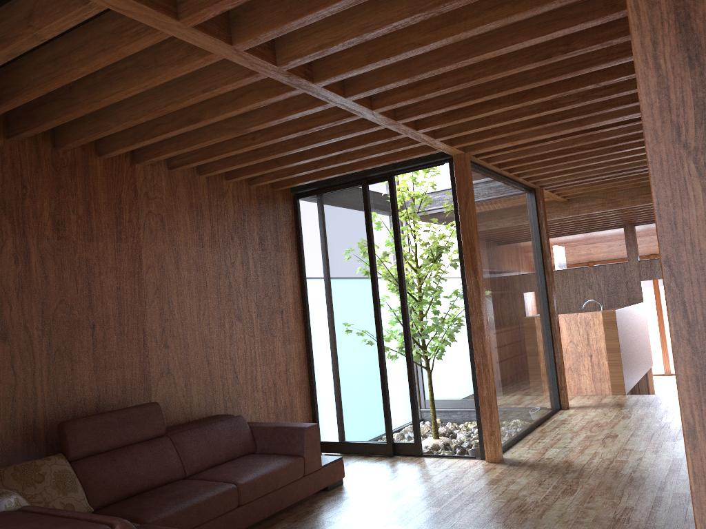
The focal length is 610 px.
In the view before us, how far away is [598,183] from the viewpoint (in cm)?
656

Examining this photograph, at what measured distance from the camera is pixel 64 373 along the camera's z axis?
3439 millimetres

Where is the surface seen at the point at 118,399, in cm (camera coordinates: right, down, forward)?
(-149, 80, 371)

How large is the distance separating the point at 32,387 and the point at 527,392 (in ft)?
12.9

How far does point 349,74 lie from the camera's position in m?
2.87

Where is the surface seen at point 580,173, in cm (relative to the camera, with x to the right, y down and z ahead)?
(213, -92, 600)

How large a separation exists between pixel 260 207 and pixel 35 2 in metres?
2.91

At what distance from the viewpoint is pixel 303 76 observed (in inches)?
113

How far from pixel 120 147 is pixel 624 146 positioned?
3853 millimetres

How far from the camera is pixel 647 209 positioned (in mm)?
7726

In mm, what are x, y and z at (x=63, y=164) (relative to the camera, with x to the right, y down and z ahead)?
(-1757, -610, 3590)

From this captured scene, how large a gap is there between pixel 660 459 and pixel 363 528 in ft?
7.07

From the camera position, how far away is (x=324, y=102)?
128 inches

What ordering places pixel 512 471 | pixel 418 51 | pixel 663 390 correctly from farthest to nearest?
pixel 663 390 > pixel 512 471 > pixel 418 51

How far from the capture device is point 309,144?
3998 mm

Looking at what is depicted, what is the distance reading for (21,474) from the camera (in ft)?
9.47

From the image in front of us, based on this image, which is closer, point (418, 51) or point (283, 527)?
point (418, 51)

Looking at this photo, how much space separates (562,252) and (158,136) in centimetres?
744

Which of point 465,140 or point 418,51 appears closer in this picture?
point 418,51

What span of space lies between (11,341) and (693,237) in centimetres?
348

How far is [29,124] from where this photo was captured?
3207mm

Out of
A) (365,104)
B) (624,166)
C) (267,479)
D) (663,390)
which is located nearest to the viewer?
(365,104)

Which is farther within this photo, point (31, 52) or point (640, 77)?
point (31, 52)
